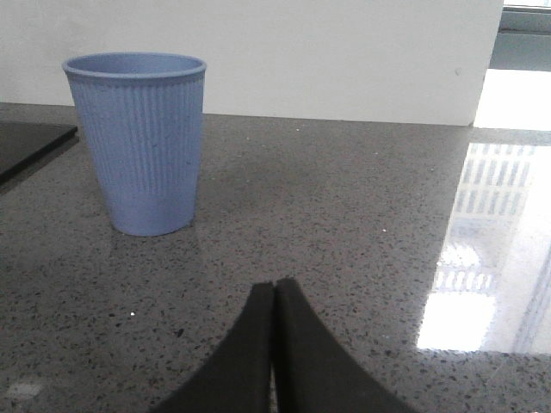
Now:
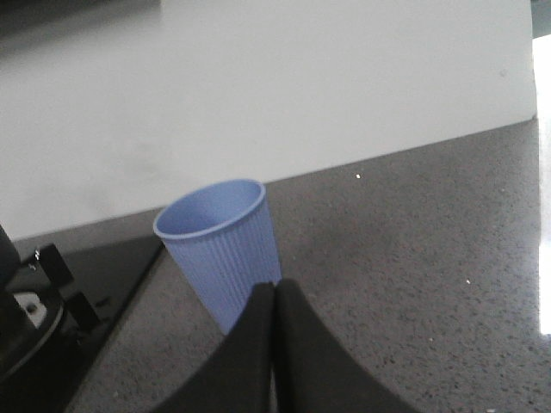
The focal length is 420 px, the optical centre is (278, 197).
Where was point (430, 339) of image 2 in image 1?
[337, 268]
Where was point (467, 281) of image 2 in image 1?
[384, 230]
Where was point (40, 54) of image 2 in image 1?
out of view
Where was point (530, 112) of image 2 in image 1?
[469, 118]
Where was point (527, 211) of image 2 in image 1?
[450, 189]
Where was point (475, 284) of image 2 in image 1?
[391, 233]
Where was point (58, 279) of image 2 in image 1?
out of view
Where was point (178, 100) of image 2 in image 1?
out of view
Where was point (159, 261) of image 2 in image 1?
[56, 150]
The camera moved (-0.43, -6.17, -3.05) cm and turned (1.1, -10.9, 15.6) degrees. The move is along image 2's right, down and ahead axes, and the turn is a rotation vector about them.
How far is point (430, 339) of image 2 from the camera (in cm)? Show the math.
Same point in image 1: (337, 268)
Lens distortion: small
With the camera's turn undone = (337, 268) rotated by (-1.1, 10.9, -15.6) degrees = (441, 249)
Parallax in y = 249 - 339 = -90 px
Pixels from centre = 249 - 197 = 52 px
Depth = (focal length * move down - pixels from centre * move ahead) / parallax = (420 * (-6.17) - 52 * (-3.05)) / (-90) = (-2591.4 - (-158.6)) / (-90) = -2432.8 / (-90) = 27.0 cm
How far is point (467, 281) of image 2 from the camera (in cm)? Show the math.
Same point in image 1: (384, 230)
Lens distortion: small
With the camera's turn undone = (384, 230) rotated by (-1.1, 10.9, -15.6) degrees = (480, 197)
Parallax in y = 197 - 281 = -84 px
Pixels from centre = 197 - 197 = 0 px
Depth = (focal length * move down - pixels from centre * move ahead) / parallax = (420 * (-6.17) - 0 * (-3.05)) / (-84) = (-2591.4 - 0) / (-84) = -2591.4 / (-84) = 30.9 cm
